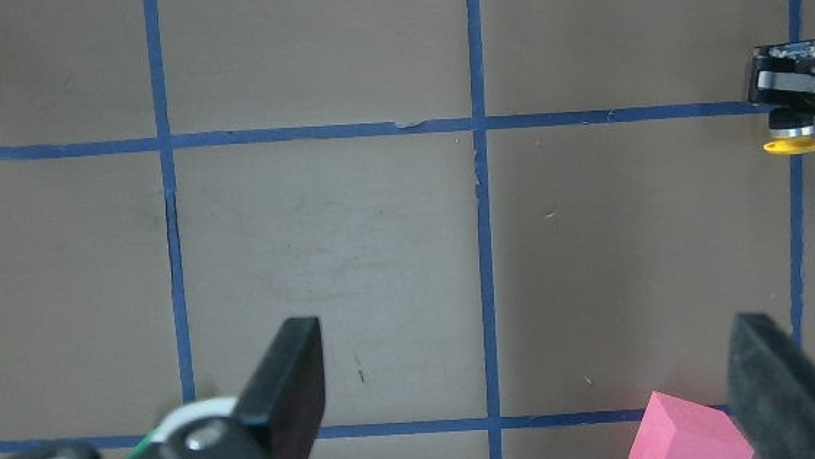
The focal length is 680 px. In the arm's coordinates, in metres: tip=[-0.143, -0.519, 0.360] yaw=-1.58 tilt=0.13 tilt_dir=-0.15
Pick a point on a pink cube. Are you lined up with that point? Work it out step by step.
Pink cube: at (689, 456)
Going straight down, the gripper lands at: (494, 180)
Gap right in the image ≈ 0.130 m
Gap up in the image ≈ -0.184 m
Image right, in the arm's axes = (cos(yaw), sin(yaw)) = (cos(-1.58), sin(-1.58)) = (-0.009, -1.000)
Image up, in the arm's axes = (-sin(yaw), cos(yaw)) = (1.000, -0.009)
Move = gap right · image right + gap up · image up = 0.130 · (-0.009, -1.000) + (-0.184) · (1.000, -0.009) = (-0.185, -0.128) m
Target = tip + move = (-0.143, -0.519) + (-0.185, -0.128) = (-0.328, -0.647) m
Distance to move = √((-0.185)² + (-0.128)²) = 0.225 m
Lined up (within 0.02 m)? 0.225 ≥ 0.02, so no
